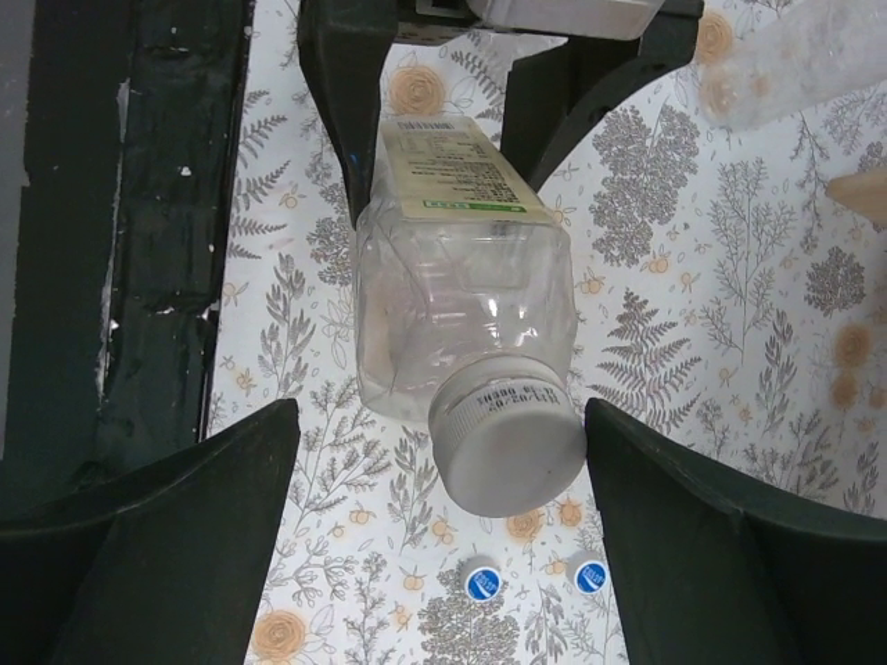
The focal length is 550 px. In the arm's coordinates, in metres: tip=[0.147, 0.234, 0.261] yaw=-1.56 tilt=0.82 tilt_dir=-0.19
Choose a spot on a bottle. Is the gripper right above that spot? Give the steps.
Bottle: at (466, 308)
Going straight down, the gripper lands at: (438, 408)
Offset right in the image: about 0.012 m
Offset up in the image: about 0.027 m
Image right, in the arm's axes = (cos(yaw), sin(yaw)) = (cos(-1.56), sin(-1.56)) = (0.011, -1.000)
Image up, in the arm's axes = (-sin(yaw), cos(yaw)) = (1.000, 0.011)
Move = offset right * image right + offset up * image up = 0.012 * (0.011, -1.000) + 0.027 * (1.000, 0.011) = (0.027, -0.012) m
Goal = tip + move = (0.147, 0.234) + (0.027, -0.012) = (0.174, 0.222) m
Distance to move = sqrt(0.027^2 + (-0.012)^2) = 0.030 m
Lined up (within 0.02 m)? 0.030 >= 0.02, so no
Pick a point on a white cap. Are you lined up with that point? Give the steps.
White cap: at (509, 444)
Going straight down, the gripper lands at: (438, 408)
Offset right in the image: about 0.015 m
Offset up in the image: about -0.007 m
Image right, in the arm's axes = (cos(yaw), sin(yaw)) = (cos(-1.56), sin(-1.56)) = (0.011, -1.000)
Image up, in the arm's axes = (-sin(yaw), cos(yaw)) = (1.000, 0.011)
Move = offset right * image right + offset up * image up = 0.015 * (0.011, -1.000) + (-0.007) * (1.000, 0.011) = (-0.007, -0.015) m
Goal = tip + move = (0.147, 0.234) + (-0.007, -0.015) = (0.140, 0.219) m
Distance to move = sqrt((-0.007)^2 + (-0.015)^2) = 0.017 m
Lined up (within 0.02 m)? 0.017 < 0.02, so yes
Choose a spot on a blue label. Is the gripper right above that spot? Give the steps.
Blue label: at (592, 574)
Going straight down, the gripper lands at: (438, 408)
Offset right in the image: about 0.169 m
Offset up in the image: about -0.188 m
Image right, in the arm's axes = (cos(yaw), sin(yaw)) = (cos(-1.56), sin(-1.56)) = (0.011, -1.000)
Image up, in the arm's axes = (-sin(yaw), cos(yaw)) = (1.000, 0.011)
Move = offset right * image right + offset up * image up = 0.169 * (0.011, -1.000) + (-0.188) * (1.000, 0.011) = (-0.186, -0.171) m
Goal = tip + move = (0.147, 0.234) + (-0.186, -0.171) = (-0.039, 0.063) m
Distance to move = sqrt((-0.186)^2 + (-0.171)^2) = 0.253 m
Lined up (within 0.02 m)? 0.253 >= 0.02, so no
